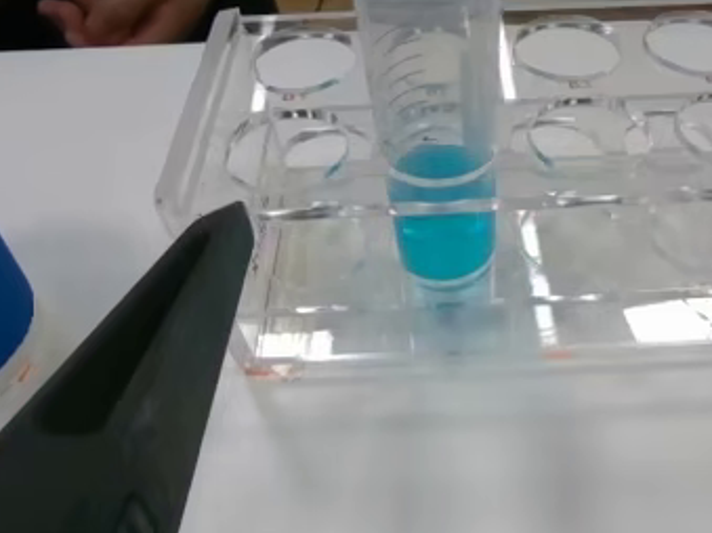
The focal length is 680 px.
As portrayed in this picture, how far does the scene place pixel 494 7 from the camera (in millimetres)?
132

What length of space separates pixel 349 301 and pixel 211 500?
0.230ft

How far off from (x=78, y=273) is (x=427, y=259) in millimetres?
129

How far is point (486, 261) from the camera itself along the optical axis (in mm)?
183

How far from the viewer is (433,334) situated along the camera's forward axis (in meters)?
0.208

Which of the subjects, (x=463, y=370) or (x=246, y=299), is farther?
(x=246, y=299)

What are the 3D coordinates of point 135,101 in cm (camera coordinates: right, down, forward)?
(-9.1, -6.9, 29.9)

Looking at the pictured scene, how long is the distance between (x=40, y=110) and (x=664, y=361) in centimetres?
26.8

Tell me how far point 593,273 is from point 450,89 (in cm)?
9.9

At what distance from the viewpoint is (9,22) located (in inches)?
21.86

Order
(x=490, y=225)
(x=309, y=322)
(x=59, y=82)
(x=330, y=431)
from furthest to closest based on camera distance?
(x=59, y=82) → (x=309, y=322) → (x=330, y=431) → (x=490, y=225)

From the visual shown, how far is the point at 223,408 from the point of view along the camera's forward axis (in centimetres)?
20.4

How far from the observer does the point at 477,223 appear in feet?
0.552

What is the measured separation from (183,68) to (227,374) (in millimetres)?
162

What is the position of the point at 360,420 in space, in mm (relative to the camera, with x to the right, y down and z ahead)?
(2, 44, 194)

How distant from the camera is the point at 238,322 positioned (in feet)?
0.717

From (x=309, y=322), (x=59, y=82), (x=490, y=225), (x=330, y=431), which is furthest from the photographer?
(x=59, y=82)

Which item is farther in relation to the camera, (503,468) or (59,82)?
(59,82)

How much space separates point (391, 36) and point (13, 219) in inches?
7.41

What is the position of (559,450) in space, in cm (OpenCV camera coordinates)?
(5.6, 5.0, 18.0)

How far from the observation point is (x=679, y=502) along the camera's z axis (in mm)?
166

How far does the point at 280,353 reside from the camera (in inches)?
8.34
